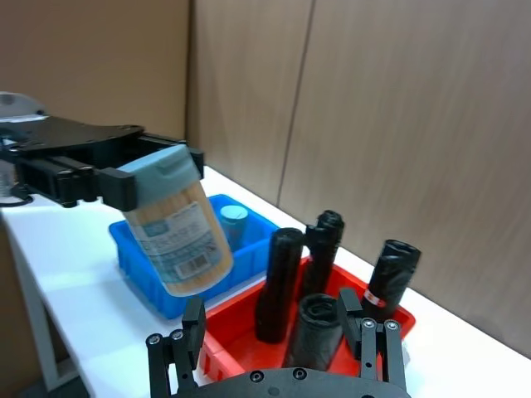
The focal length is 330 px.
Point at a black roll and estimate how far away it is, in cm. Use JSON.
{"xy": [316, 336], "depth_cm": 27.5}
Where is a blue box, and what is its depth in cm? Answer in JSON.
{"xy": [251, 257], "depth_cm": 52.5}
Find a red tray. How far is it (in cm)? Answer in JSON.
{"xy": [235, 332], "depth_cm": 42.9}
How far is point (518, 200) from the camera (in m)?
0.45
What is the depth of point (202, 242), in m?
0.19
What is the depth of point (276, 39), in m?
0.68
